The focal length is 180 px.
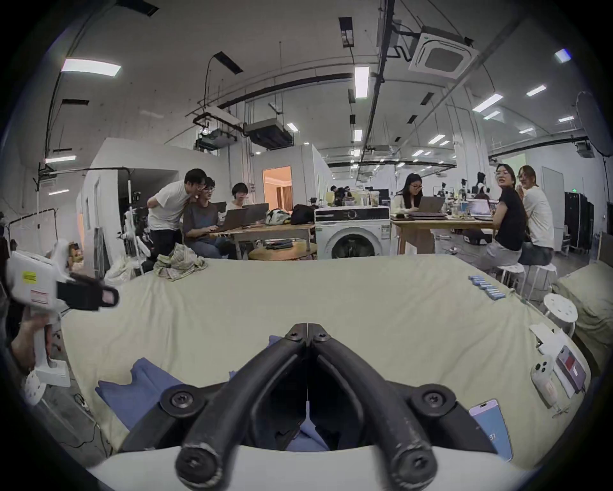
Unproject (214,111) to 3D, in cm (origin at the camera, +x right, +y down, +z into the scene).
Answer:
(-209.1, -306.9, 304.9)

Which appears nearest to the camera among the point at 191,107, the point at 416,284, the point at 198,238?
the point at 416,284

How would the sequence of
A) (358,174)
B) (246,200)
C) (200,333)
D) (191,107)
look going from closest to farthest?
(200,333)
(246,200)
(191,107)
(358,174)

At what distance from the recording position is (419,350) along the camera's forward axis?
0.995 ft

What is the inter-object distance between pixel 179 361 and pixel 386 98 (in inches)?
324.51

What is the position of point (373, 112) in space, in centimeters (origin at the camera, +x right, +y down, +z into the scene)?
(195.2, -390.6, 416.0)

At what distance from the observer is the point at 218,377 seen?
0.282 metres

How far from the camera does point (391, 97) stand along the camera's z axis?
4902 millimetres

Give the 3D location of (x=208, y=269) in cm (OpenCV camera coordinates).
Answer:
(-59.1, 14.3, 98.4)

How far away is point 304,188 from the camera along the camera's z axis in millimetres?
6152

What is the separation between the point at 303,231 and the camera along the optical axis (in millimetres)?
1442

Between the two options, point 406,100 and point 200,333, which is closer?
point 200,333

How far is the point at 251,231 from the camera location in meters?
1.484

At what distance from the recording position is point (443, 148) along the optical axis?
17.272 feet

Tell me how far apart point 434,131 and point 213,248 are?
8.281m

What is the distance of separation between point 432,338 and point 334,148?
26.907 feet

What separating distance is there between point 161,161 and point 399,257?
18.072ft

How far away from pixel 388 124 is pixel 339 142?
7.883 ft

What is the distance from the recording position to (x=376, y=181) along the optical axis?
7285 mm

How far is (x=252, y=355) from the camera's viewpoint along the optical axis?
35.4 cm

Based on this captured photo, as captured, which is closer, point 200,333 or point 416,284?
point 200,333

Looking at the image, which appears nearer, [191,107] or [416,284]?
[416,284]

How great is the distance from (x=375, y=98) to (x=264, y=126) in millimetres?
3164
